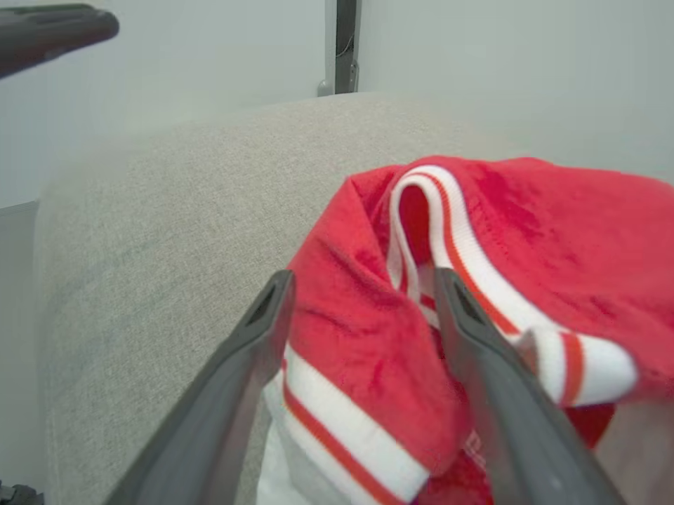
Q: How much distance separates the camera from pixel column 587, row 63?
A: 20.8 inches
Q: Tell me the distance from the viewpoint to the garment at column 533, row 231.
A: 4.4 inches
Q: Let me know the depth of pixel column 58, row 133.
A: 27.1 inches
